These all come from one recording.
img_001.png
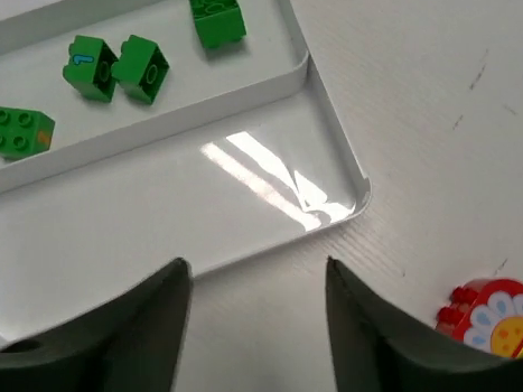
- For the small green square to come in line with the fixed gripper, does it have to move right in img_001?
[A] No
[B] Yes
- B
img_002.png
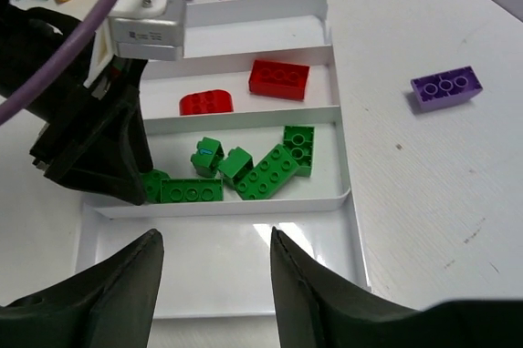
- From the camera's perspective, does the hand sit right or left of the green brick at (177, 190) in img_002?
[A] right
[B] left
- A
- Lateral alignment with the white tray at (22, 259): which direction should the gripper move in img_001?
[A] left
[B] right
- A
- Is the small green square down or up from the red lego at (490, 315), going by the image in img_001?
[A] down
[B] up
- B
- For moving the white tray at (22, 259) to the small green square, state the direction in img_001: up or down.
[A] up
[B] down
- A
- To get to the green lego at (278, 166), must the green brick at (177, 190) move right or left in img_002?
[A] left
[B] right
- B
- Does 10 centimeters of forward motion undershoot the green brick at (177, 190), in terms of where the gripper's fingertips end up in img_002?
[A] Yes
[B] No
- A
